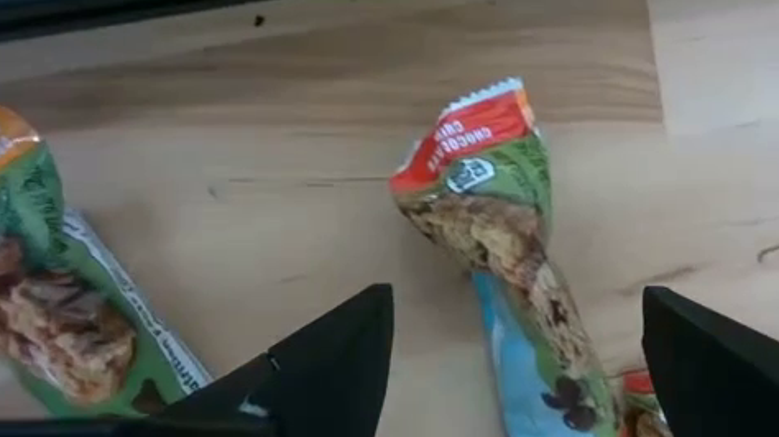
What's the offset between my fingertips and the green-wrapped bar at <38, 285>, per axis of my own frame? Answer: 9.8 cm to the left; 0.5 cm up; 0.1 cm back
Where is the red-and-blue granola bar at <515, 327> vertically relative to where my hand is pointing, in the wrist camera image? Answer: 0.9 cm down
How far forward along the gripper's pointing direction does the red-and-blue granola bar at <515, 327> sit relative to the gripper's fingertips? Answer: 0.8 cm
